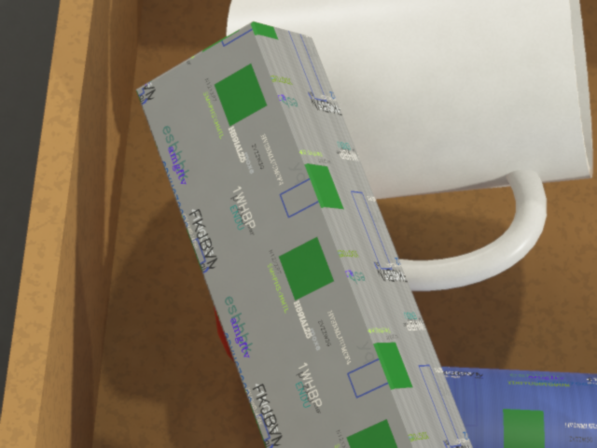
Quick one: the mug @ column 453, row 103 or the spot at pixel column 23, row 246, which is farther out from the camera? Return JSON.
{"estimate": "spot at pixel column 23, row 246"}
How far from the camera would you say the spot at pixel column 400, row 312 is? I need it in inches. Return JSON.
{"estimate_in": 21.3}
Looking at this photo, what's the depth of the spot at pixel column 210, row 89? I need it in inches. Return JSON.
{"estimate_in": 21.6}
